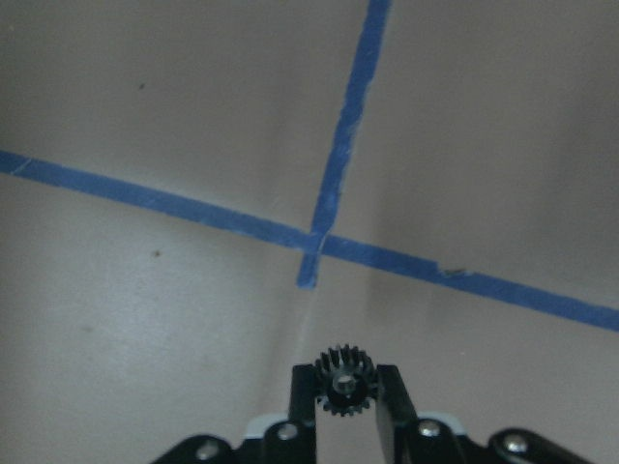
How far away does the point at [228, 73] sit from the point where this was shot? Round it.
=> 20 cm
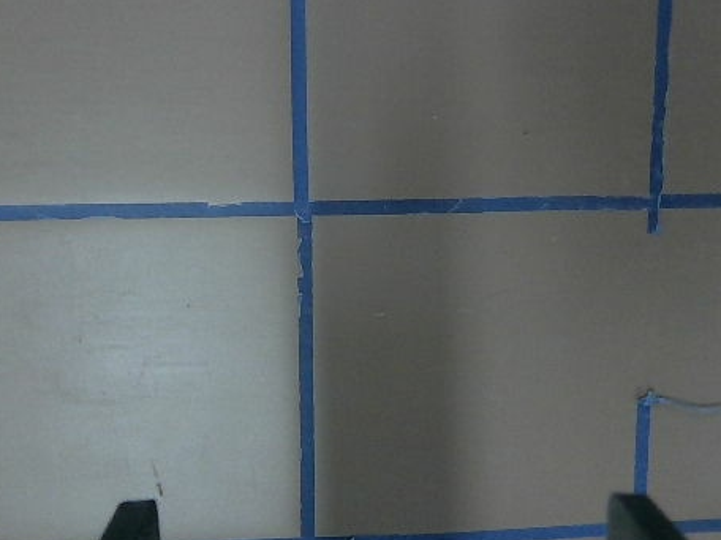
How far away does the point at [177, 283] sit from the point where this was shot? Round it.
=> 49 cm
